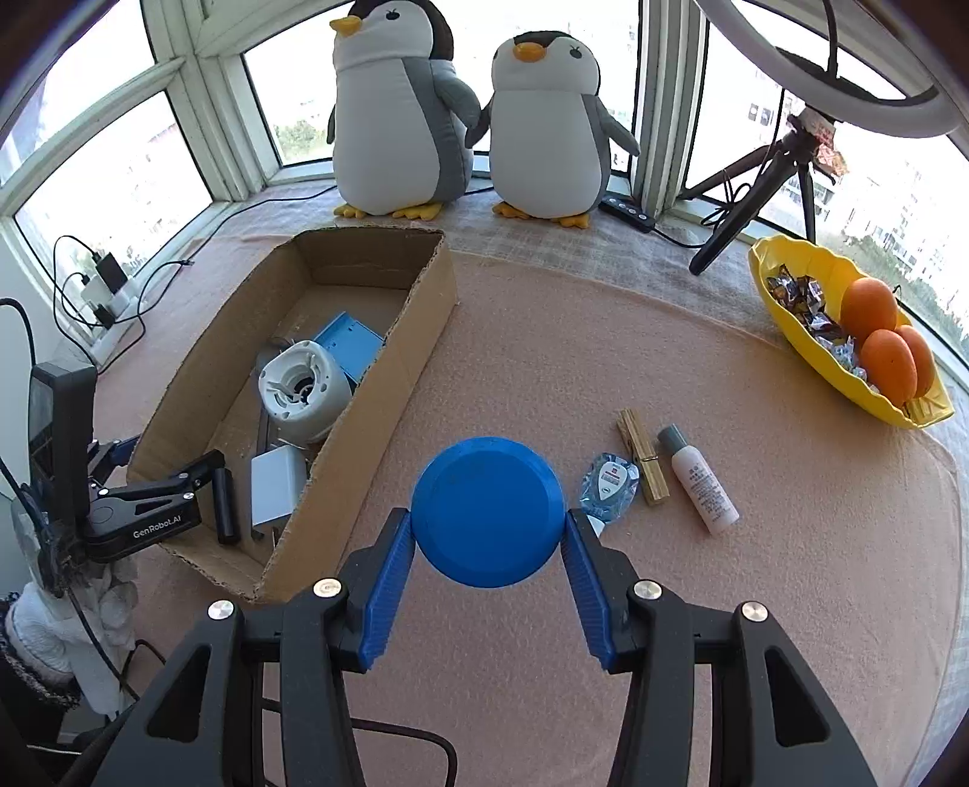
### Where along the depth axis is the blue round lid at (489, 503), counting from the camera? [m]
~0.110m

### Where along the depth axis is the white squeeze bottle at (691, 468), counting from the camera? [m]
~0.189m

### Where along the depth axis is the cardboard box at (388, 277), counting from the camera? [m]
~0.295m

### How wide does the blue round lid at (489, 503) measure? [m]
~0.047m

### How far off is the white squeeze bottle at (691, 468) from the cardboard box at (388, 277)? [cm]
~27.1cm

